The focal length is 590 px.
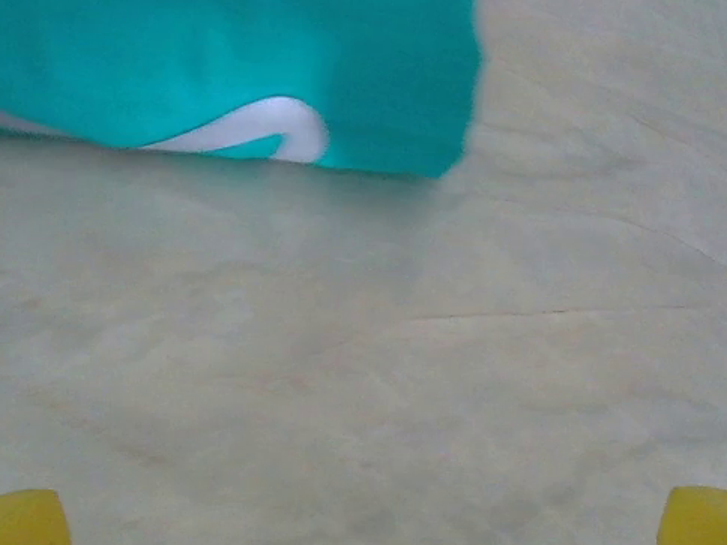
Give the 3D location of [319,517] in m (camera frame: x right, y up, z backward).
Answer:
(-0.010, -0.057, -0.135)

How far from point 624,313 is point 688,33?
0.20 meters

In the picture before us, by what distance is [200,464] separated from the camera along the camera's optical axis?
13.8cm

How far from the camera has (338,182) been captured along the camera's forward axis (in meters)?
0.20

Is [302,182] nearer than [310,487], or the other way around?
[310,487]

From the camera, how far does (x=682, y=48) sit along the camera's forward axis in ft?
0.96

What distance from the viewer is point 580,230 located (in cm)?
20.6

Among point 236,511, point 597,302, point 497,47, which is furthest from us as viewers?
point 497,47

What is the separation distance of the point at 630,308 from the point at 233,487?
13.2 cm

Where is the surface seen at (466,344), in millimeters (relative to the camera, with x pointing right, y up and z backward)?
(30, -21, -170)

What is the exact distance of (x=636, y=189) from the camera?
0.732ft

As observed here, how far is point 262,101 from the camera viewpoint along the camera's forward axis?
168 millimetres

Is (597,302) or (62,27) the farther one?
(597,302)

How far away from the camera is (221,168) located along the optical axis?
199 millimetres

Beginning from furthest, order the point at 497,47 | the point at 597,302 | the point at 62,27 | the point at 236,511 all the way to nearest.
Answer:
the point at 497,47, the point at 597,302, the point at 62,27, the point at 236,511

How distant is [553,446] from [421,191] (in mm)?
95

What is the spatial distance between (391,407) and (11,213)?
0.414 ft

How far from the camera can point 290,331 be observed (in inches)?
6.46

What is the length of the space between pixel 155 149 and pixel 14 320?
0.217 feet

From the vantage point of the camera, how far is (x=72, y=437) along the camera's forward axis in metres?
0.14

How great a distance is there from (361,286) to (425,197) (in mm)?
46

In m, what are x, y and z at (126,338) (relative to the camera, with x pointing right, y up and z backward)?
(-0.063, -0.018, -0.156)

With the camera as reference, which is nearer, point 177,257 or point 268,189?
point 177,257
